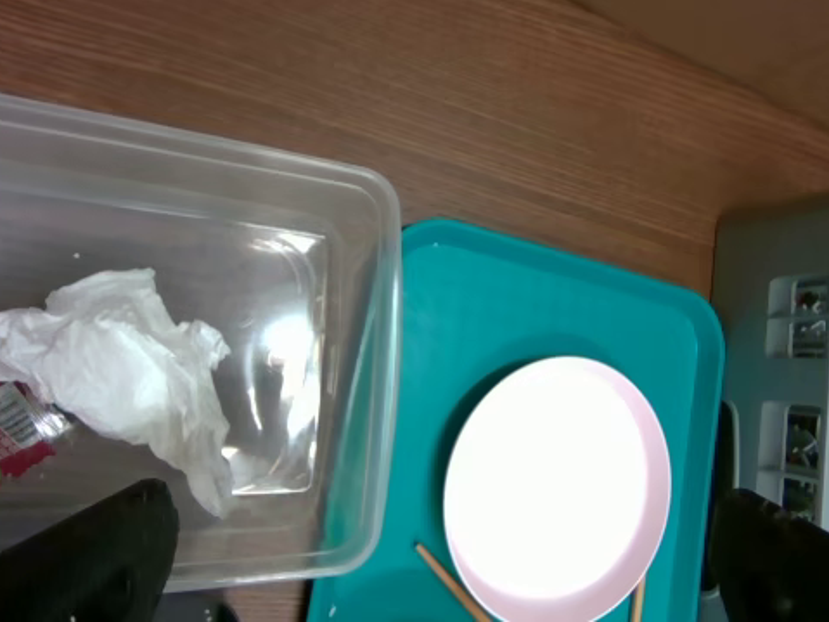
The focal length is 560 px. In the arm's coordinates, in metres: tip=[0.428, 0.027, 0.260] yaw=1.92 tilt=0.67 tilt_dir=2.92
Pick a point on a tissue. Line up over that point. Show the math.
Tissue: pixel (101, 352)
Spot straight below the gripper: (270, 404)
Error right in the picture ~ -0.082 m
Error up in the picture ~ 0.029 m
Picture right, in the arm's axes = (cos(yaw), sin(yaw)) = (cos(1.92), sin(1.92)) = (-0.342, 0.940)
Picture up, in the arm's axes = (-sin(yaw), cos(yaw)) = (-0.940, -0.342)
Move = error right * picture right + error up * picture up = -0.082 * (-0.342, 0.940) + 0.029 * (-0.940, -0.342) = (0.001, -0.087) m
Goal = tip + move = (0.428, 0.027) + (0.001, -0.087) = (0.429, -0.060) m
Length of the move = sqrt(0.001**2 + (-0.087)**2) = 0.087 m
Lined up to begin with (within 0.02 m)? 0.087 >= 0.02, so no
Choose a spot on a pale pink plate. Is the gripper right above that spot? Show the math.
Pale pink plate: pixel (558, 482)
Spot straight below the gripper: (270, 404)
Error right in the picture ~ 0.203 m
Error up in the picture ~ -0.060 m
Picture right, in the arm's axes = (cos(yaw), sin(yaw)) = (cos(1.92), sin(1.92)) = (-0.342, 0.940)
Picture up, in the arm's axes = (-sin(yaw), cos(yaw)) = (-0.940, -0.342)
Move = error right * picture right + error up * picture up = 0.203 * (-0.342, 0.940) + (-0.060) * (-0.940, -0.342) = (-0.013, 0.211) m
Goal = tip + move = (0.428, 0.027) + (-0.013, 0.211) = (0.415, 0.238) m
Length of the move = sqrt((-0.013)**2 + 0.211**2) = 0.211 m
Lined up (within 0.02 m)? 0.211 >= 0.02, so no
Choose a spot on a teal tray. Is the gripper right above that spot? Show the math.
Teal tray: pixel (511, 302)
Spot straight below the gripper: (270, 404)
Error right in the picture ~ 0.164 m
Error up in the picture ~ 0.070 m
Picture right, in the arm's axes = (cos(yaw), sin(yaw)) = (cos(1.92), sin(1.92)) = (-0.342, 0.940)
Picture up, in the arm's axes = (-sin(yaw), cos(yaw)) = (-0.940, -0.342)
Move = error right * picture right + error up * picture up = 0.164 * (-0.342, 0.940) + 0.070 * (-0.940, -0.342) = (-0.122, 0.130) m
Goal = tip + move = (0.428, 0.027) + (-0.122, 0.130) = (0.306, 0.157) m
Length of the move = sqrt((-0.122)**2 + 0.130**2) = 0.178 m
Lined up (within 0.02 m)? 0.178 >= 0.02, so no
